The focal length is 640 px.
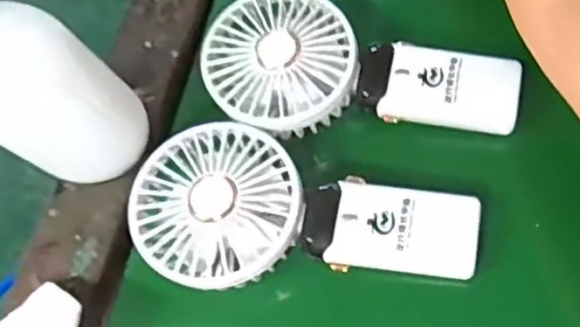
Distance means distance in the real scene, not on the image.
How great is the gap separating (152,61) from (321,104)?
0.136 m

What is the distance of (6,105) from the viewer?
1.107 feet

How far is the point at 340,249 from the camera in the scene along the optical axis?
345 mm

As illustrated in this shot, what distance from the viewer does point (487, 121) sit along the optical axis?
35.4 cm

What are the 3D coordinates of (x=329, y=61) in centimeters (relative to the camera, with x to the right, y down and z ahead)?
(2.5, -6.0, 37.3)

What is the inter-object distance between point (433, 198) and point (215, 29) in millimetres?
165

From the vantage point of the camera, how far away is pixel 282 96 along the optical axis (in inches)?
14.68

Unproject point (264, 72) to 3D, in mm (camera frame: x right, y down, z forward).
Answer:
(-12, -53, 378)

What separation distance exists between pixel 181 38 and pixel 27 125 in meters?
0.131

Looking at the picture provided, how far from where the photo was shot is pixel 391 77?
0.364 metres

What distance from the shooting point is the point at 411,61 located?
366 mm

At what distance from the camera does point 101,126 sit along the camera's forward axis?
37.3 cm

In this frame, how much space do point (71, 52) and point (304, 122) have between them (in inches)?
4.76

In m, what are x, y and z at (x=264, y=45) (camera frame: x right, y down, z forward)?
(-0.012, -0.069, 0.380)

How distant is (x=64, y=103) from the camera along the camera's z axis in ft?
1.146

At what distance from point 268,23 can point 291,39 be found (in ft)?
0.061

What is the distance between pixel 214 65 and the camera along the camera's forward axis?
385 millimetres
